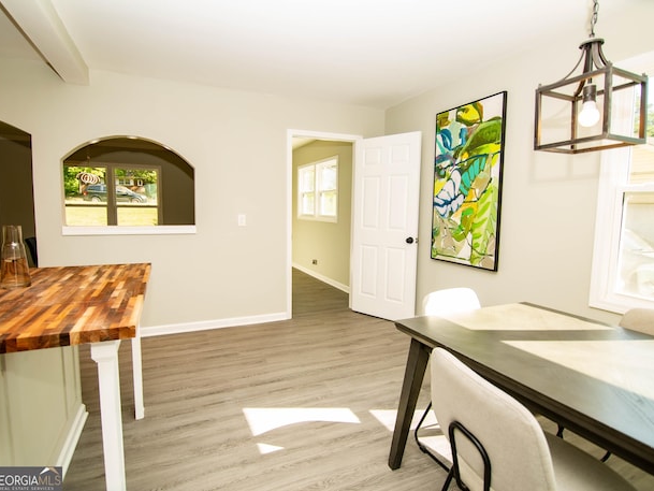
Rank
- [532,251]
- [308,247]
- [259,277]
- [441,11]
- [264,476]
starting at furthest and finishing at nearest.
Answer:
[308,247], [259,277], [532,251], [441,11], [264,476]

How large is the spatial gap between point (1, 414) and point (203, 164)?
2833 millimetres

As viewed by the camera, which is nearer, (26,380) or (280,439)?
(26,380)

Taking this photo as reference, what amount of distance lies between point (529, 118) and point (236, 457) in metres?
3.00

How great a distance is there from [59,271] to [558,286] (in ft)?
10.5

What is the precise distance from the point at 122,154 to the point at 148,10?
555 centimetres

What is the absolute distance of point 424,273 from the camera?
3893 millimetres

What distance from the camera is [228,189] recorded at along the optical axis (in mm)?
3811

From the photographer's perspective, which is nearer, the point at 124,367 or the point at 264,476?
the point at 264,476

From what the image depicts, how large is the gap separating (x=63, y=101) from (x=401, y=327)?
349 cm

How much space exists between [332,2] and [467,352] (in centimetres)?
213

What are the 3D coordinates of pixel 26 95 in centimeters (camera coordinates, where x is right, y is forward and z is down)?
(-255, 310, -128)

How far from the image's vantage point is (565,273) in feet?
8.22

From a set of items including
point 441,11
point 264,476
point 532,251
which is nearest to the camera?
point 264,476

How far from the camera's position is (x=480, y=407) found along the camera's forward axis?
0.94 m

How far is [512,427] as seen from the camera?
856 mm

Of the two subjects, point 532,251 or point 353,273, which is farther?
point 353,273

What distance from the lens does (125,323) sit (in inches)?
45.9

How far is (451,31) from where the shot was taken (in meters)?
2.51

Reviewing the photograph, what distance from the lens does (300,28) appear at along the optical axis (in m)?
2.52

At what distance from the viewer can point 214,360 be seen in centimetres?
302

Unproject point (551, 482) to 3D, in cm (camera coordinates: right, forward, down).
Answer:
(52, 83, 55)

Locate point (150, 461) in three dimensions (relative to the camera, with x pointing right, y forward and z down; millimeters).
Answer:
(-883, 1822, 1084)
